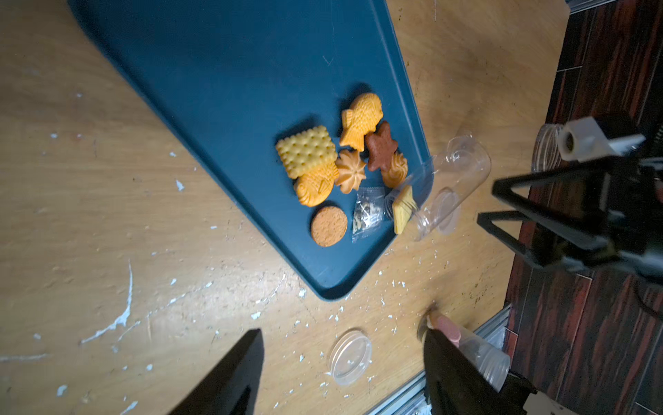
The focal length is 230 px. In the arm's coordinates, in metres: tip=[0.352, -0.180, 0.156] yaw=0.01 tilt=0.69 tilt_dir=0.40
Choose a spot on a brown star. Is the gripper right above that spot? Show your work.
Brown star: at (381, 144)
Where the gripper would land: (241, 240)
Gap right in the picture ~ 0.143 m
Gap up in the picture ~ 0.079 m
Picture right, in the arm's axes = (cos(yaw), sin(yaw)) = (cos(0.01), sin(0.01)) = (1.000, 0.010)
Picture up, in the arm's axes = (-sin(yaw), cos(yaw)) = (-0.010, 1.000)
Move = gap right * picture right + gap up * picture up = 0.143 * (1.000, 0.010) + 0.079 * (-0.010, 1.000) = (0.142, 0.080) m
Target = tip + move = (0.352, -0.180) + (0.142, 0.080) = (0.494, -0.100) m
Length of the move = sqrt(0.142**2 + 0.080**2) = 0.163 m
Lined up (within 0.02 m)? 0.163 >= 0.02, so no
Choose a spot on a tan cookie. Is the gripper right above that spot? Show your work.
Tan cookie: at (330, 221)
Where the gripper would land: (241, 240)
Gap right in the picture ~ 0.086 m
Gap up in the picture ~ 0.005 m
Picture right, in the arm's axes = (cos(yaw), sin(yaw)) = (cos(0.01), sin(0.01)) = (1.000, 0.010)
Picture up, in the arm's axes = (-sin(yaw), cos(yaw)) = (-0.010, 1.000)
Move = gap right * picture right + gap up * picture up = 0.086 * (1.000, 0.010) + 0.005 * (-0.010, 1.000) = (0.086, 0.006) m
Target = tip + move = (0.352, -0.180) + (0.086, 0.006) = (0.438, -0.174) m
Length of the move = sqrt(0.086**2 + 0.006**2) = 0.086 m
Lined up (within 0.02 m)? 0.086 >= 0.02, so no
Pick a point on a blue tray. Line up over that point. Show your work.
Blue tray: at (245, 72)
Where the gripper would land: (241, 240)
Gap right in the picture ~ 0.012 m
Gap up in the picture ~ 0.128 m
Picture right, in the arm's axes = (cos(yaw), sin(yaw)) = (cos(0.01), sin(0.01)) = (1.000, 0.010)
Picture up, in the arm's axes = (-sin(yaw), cos(yaw)) = (-0.010, 1.000)
Move = gap right * picture right + gap up * picture up = 0.012 * (1.000, 0.010) + 0.128 * (-0.010, 1.000) = (0.011, 0.128) m
Target = tip + move = (0.352, -0.180) + (0.011, 0.128) = (0.363, -0.052) m
Length of the move = sqrt(0.011**2 + 0.128**2) = 0.128 m
Lined up before moving (within 0.02 m)? 0.128 >= 0.02, so no
